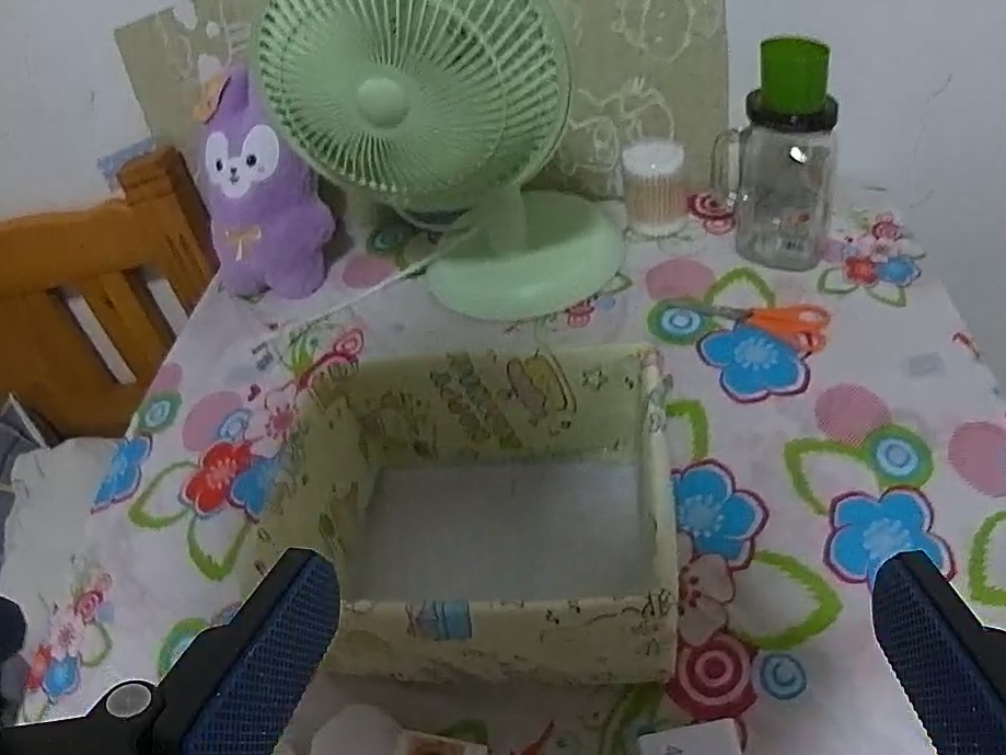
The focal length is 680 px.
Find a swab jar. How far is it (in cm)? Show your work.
Location: (655, 185)
Endpoints: (651, 138), (655, 235)
Apparent size = √((655 - 651)² + (235 - 138)²) = 97 px
Actual size ≈ 8.8 cm
Distance = focal length × actual size / apparent size = 680 × 8.8 / 97 = 61.7 cm
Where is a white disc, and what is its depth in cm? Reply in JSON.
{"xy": [358, 750], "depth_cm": 28.9}
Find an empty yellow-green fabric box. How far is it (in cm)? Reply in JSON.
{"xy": [500, 630], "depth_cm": 26.2}
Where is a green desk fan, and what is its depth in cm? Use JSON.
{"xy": [435, 112], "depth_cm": 36.8}
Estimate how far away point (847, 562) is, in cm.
35.9
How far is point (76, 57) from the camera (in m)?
0.491
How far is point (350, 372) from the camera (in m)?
0.370
